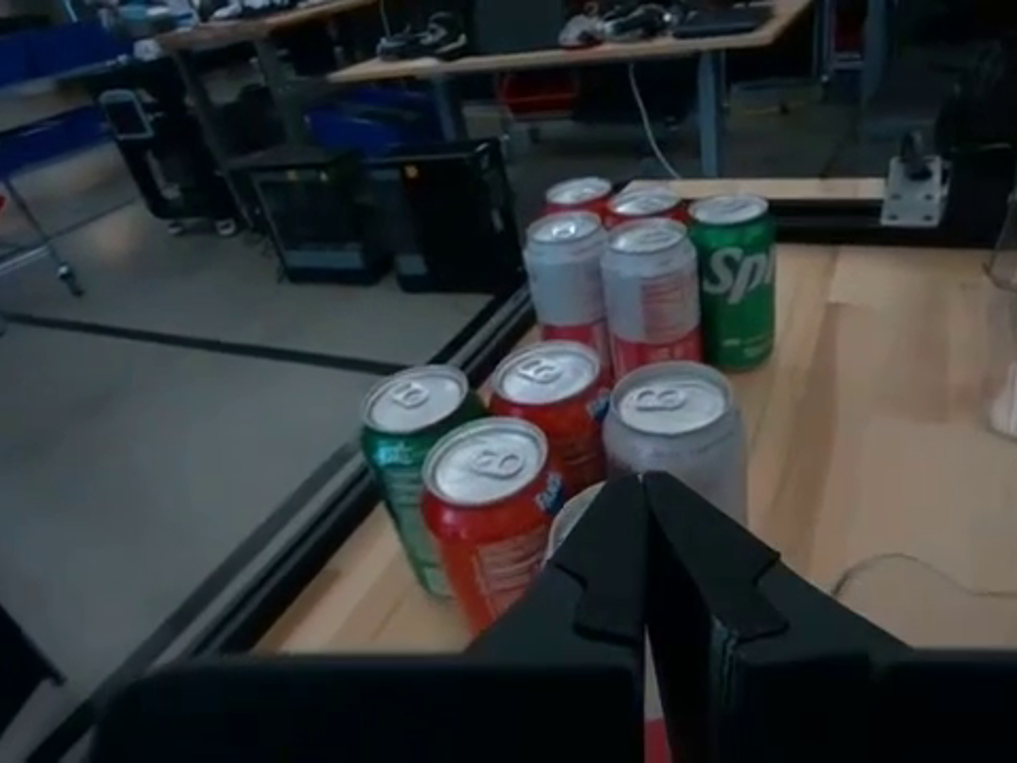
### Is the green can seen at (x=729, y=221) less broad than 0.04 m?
No.

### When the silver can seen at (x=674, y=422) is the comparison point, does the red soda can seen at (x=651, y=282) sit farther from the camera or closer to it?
farther

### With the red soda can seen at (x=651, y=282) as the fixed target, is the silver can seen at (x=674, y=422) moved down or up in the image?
up

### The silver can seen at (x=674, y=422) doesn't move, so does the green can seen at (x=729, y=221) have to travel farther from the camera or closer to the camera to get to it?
closer

